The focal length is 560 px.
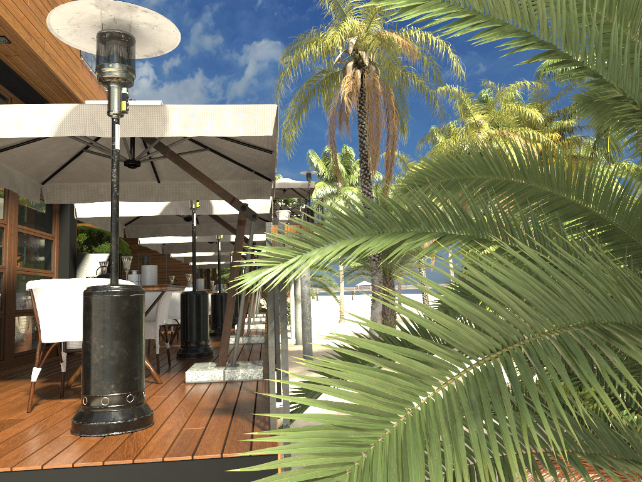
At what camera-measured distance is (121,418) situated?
2.71 m

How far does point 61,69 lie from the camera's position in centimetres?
587

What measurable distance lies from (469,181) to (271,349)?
69.0 inches

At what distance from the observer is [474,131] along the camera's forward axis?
725 inches

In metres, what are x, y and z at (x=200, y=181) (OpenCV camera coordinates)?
(-1.01, -0.41, 4.68)

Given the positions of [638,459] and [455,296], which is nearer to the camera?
[455,296]

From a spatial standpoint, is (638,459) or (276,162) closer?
(638,459)

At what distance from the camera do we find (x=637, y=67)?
221 centimetres

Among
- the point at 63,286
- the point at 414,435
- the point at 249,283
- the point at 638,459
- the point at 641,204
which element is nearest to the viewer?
the point at 414,435

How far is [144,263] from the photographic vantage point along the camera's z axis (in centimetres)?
455

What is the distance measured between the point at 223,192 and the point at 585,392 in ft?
17.4

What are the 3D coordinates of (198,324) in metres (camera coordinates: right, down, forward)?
(-1.33, 1.02, 6.03)

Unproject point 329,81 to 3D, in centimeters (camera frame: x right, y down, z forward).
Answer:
(30, -534, 2000)

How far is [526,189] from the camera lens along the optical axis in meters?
3.27

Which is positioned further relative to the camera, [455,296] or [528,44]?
[528,44]

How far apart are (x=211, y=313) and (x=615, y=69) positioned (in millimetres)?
8128

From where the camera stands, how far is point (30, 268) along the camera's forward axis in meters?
6.20

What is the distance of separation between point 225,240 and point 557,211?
7745 mm

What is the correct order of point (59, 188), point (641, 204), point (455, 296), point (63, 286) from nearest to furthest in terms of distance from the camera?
point (455, 296), point (641, 204), point (63, 286), point (59, 188)

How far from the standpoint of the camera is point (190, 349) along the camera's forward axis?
5.97 m

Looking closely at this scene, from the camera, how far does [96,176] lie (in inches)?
223

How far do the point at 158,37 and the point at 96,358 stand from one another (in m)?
1.82

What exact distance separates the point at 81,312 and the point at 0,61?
3.26m
